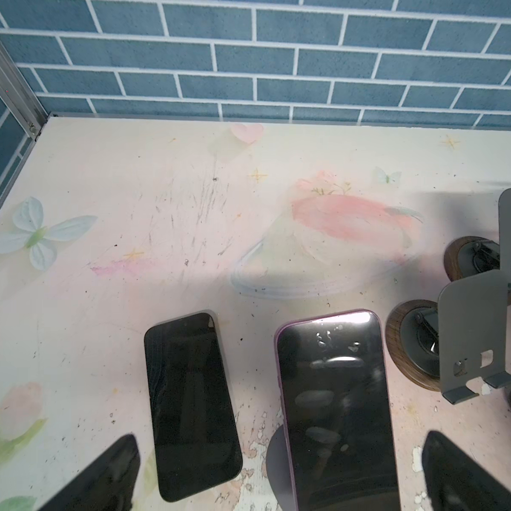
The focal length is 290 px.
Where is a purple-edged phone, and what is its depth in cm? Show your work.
Position in the image: (330, 348)
Opposite edges: (284, 420), (389, 408)
Apparent size = √((389 - 284)² + (420 - 408)²) = 106 px
Real size ≈ 7.0 cm
Distance = focal length × real size / apparent size = 290 × 7.0 / 106 = 19.2 cm
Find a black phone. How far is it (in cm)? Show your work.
Position in the image: (199, 458)
Opposite edges: (152, 414), (229, 398)
Apparent size = √((229 - 152)² + (414 - 398)²) = 79 px
Real size ≈ 7.2 cm
Distance = focal length × real size / apparent size = 290 × 7.2 / 79 = 26.4 cm
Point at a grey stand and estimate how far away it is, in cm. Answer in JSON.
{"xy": [472, 305], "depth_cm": 24.5}
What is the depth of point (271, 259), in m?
0.358
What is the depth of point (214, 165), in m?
0.431
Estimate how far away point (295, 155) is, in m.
0.448
